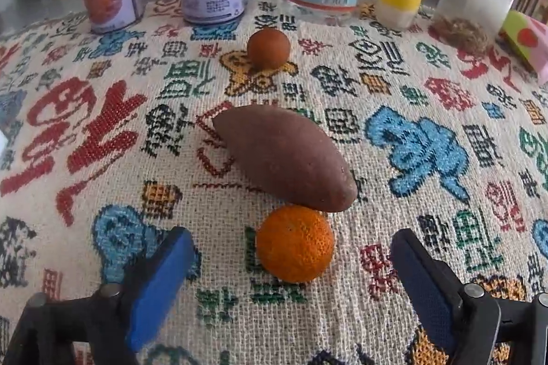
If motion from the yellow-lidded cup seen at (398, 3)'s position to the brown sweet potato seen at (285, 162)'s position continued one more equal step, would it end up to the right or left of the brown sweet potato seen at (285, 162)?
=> Left
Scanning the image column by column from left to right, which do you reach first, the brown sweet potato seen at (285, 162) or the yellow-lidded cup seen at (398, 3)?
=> The brown sweet potato
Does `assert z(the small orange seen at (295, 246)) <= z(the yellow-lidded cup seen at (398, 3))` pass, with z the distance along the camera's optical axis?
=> Yes
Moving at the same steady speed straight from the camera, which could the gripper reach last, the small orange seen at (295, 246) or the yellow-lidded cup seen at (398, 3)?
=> The yellow-lidded cup
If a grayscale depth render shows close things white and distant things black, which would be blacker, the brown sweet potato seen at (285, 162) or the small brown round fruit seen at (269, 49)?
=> The small brown round fruit
